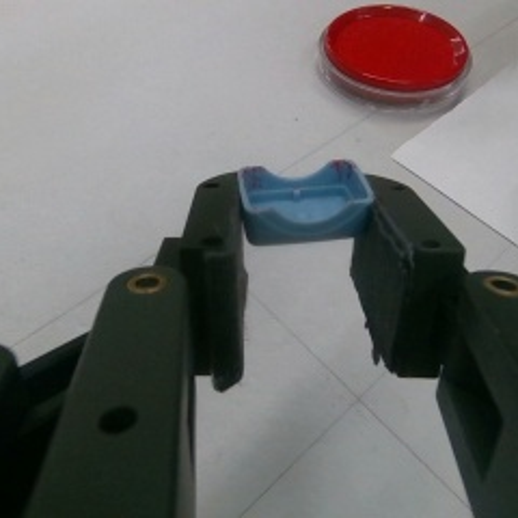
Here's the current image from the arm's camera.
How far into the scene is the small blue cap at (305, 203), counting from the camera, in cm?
Approximately 8.6 centimetres
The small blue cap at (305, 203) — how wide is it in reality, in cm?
Approximately 1.2 centimetres
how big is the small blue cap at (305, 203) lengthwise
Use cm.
Approximately 2.4 centimetres
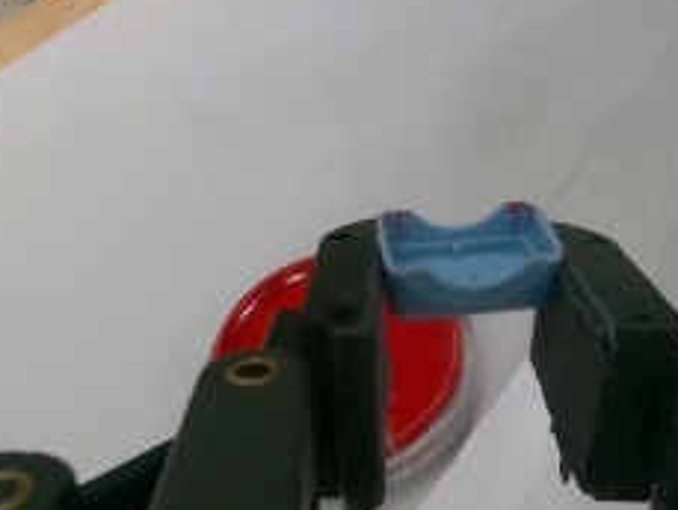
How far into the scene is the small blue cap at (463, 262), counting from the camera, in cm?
Approximately 8.5 centimetres
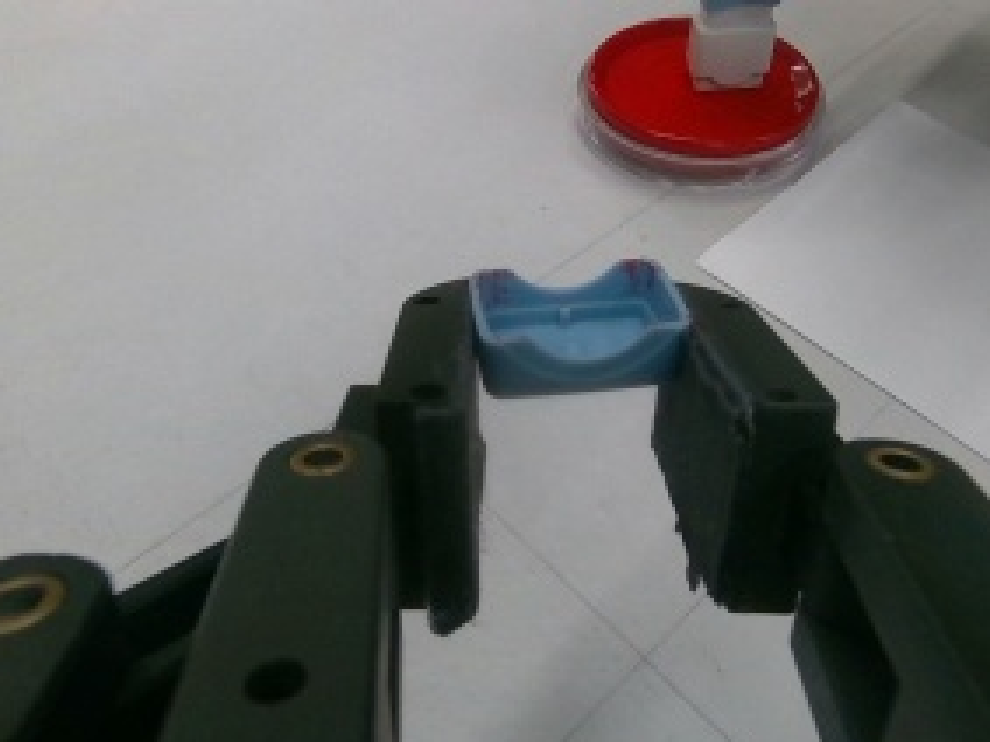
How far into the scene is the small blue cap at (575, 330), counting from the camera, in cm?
Approximately 8.6 centimetres
